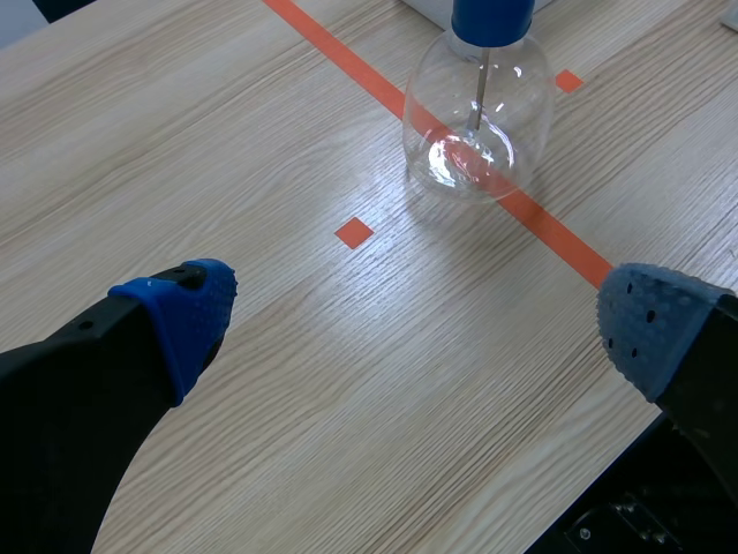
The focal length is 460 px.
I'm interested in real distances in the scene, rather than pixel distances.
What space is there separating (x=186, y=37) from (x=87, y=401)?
0.445 m

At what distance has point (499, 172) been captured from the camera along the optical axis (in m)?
0.287

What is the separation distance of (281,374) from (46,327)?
0.167 m

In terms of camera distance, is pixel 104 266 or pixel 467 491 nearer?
pixel 467 491

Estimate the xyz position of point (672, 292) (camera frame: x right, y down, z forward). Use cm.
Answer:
(5.6, 0.1, 8.4)

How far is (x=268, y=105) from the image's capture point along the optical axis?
373 millimetres

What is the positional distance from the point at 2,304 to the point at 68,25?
29.4 centimetres

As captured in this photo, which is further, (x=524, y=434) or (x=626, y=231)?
(x=626, y=231)

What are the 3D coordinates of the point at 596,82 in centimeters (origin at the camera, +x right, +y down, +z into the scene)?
(17.9, -16.3, 36.0)

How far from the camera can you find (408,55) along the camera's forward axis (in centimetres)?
38.6

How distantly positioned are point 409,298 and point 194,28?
1.115ft

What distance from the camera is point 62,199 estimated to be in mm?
346

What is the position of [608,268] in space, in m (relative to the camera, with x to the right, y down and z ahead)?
(0.152, -0.011, 0.292)

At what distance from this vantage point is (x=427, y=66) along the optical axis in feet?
0.852

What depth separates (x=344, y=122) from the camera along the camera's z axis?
0.359 m

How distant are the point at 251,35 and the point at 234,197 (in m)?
0.181

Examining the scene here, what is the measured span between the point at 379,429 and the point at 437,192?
16.4 cm

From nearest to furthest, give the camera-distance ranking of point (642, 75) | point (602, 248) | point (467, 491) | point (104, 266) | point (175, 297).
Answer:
point (175, 297) < point (467, 491) < point (602, 248) < point (104, 266) < point (642, 75)

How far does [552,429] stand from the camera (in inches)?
9.97

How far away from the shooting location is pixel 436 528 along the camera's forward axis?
0.237m

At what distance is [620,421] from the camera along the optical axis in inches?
9.94

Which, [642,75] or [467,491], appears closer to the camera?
[467,491]

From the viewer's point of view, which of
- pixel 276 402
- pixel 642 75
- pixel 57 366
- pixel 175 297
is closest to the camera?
pixel 57 366
